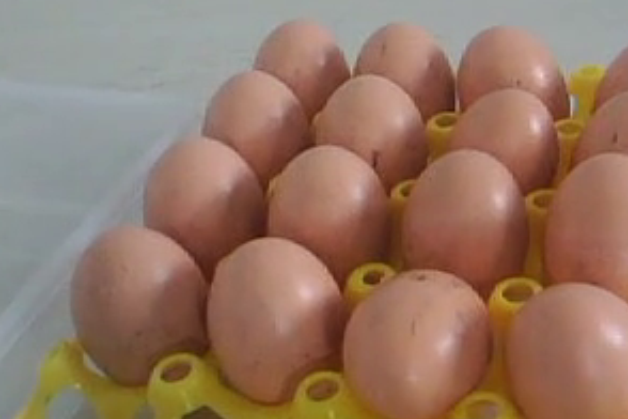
1. Camera-to-brown egg at 137,287 range? A rough figure will do. Write numbers in words.
Thirty-two centimetres.
2. How much jaw opening does the brown egg at 137,287 require? A rough figure will do. Write numbers in words.
Four centimetres.
